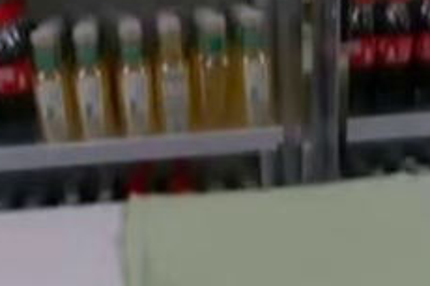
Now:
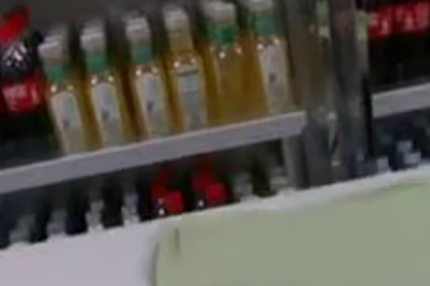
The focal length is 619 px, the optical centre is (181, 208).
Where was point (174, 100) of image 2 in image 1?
[158, 102]
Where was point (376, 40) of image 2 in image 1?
[358, 68]
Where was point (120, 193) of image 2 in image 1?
[96, 188]
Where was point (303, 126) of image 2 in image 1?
[280, 142]
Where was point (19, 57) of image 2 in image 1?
[11, 41]
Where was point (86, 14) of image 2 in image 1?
[82, 8]
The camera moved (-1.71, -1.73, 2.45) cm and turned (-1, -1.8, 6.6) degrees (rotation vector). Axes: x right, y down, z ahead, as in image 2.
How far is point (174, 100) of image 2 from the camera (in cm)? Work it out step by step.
In image 1: (158, 102)
Lens distortion: small
With the camera's turn undone = (158, 102) rotated by (1, 1.8, -6.6) degrees = (165, 93)
Shift in x = 165 − 174 = -9 px, too small to triangulate
Depth by eye ≈ 106.9 cm
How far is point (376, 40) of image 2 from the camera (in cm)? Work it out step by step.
In image 1: (358, 68)
Lens distortion: small
With the camera's turn undone = (358, 68) rotated by (1, 1.8, -6.6) degrees = (362, 34)
Shift in x = 362 − 376 = -14 px
Pixels from centre = 362 − 181 = 181 px
Depth = (focal length × move right − pixels from centre × move ahead) / shift = (619 × (-1.71) − 181 × 2.45) / (-14) = (-1058.49 − 443.45) / (-14) = -1501.94 / (-14) = 107.3 cm
